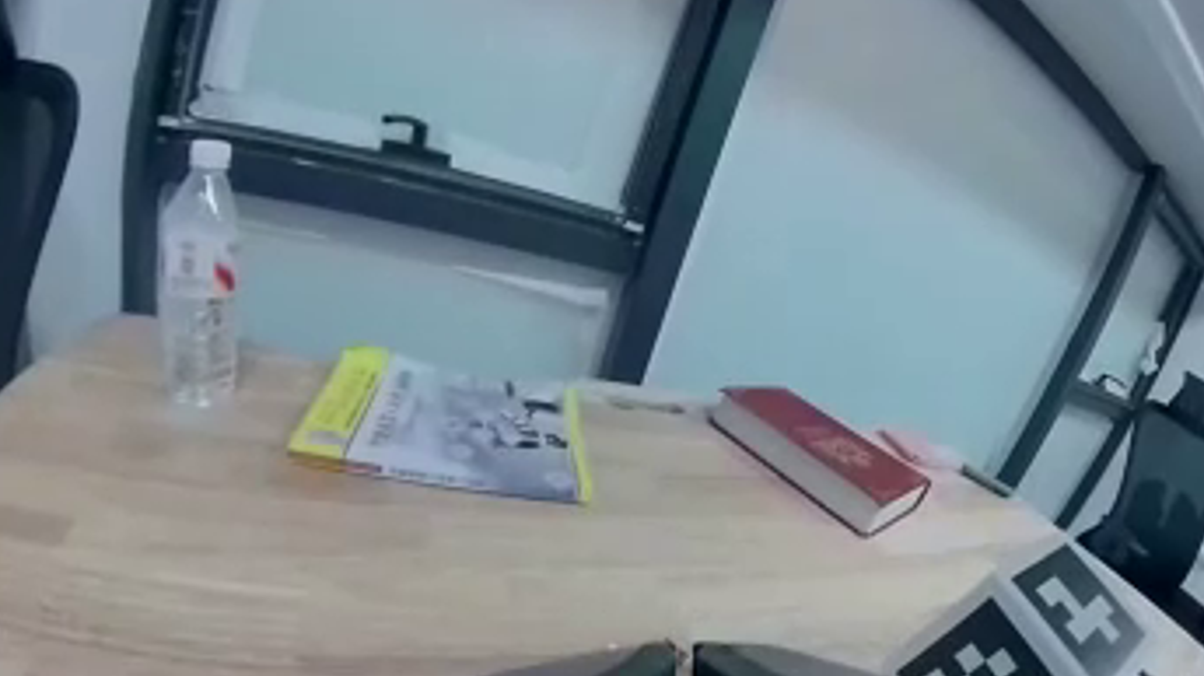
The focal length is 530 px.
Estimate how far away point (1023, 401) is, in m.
1.82
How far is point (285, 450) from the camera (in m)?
0.39
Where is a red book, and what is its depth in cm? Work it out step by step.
Pixel: (827, 460)
Endpoints: (722, 395), (905, 512)
Size in pixels = sqrt((905 - 722)^2 + (512 - 395)^2) = 217 px
Physical size: about 28.0 cm
Distance from the camera = focal length * physical size / size in pixels = 530 * 28.0 / 217 = 68.4 cm
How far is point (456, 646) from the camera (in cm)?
29.3
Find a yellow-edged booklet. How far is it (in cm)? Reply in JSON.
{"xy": [383, 418], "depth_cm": 45.5}
